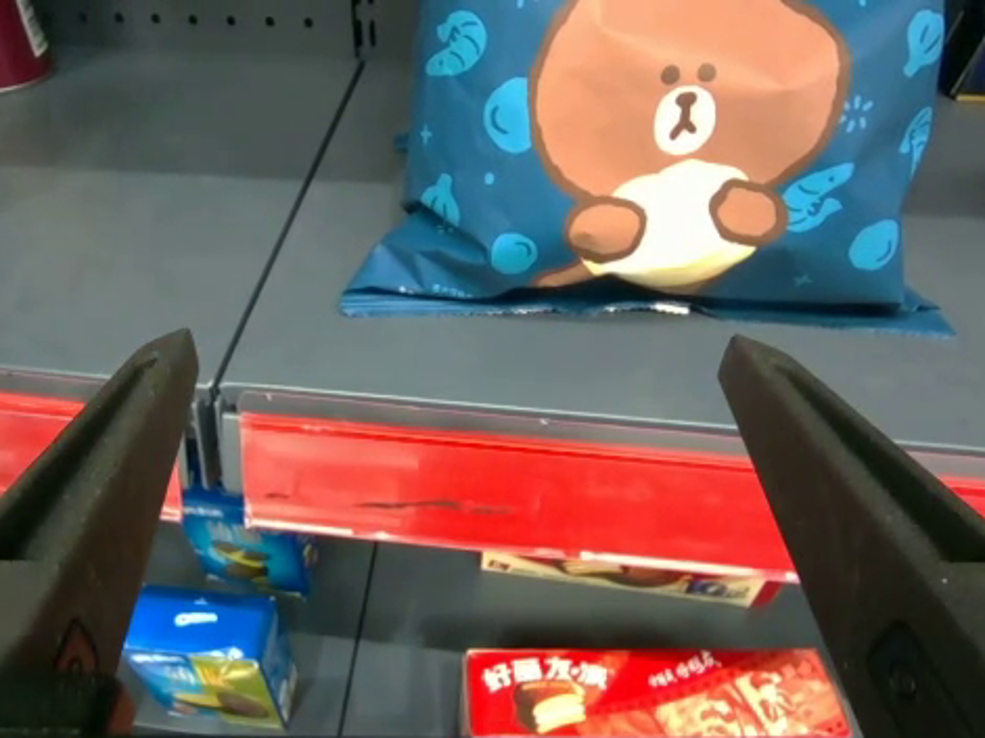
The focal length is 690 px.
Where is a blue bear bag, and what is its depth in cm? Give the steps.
Position in the image: (666, 145)
Endpoints: (408, 166), (917, 166)
Apparent size = 917 − 408 = 509 px
True size ≈ 15.9 cm
Distance from the camera = focal length × true size / apparent size = 690 × 15.9 / 509 = 21.6 cm
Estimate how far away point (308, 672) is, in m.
0.56
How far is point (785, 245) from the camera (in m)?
0.21
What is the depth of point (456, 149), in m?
0.21
